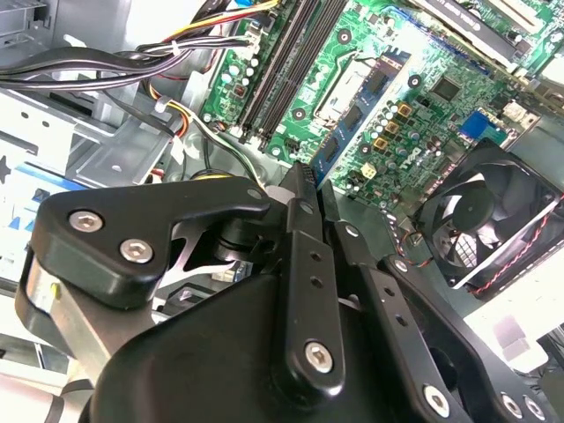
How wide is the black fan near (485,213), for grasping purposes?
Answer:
roughly 95 millimeters
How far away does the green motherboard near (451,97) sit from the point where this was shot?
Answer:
Around 312 millimeters.
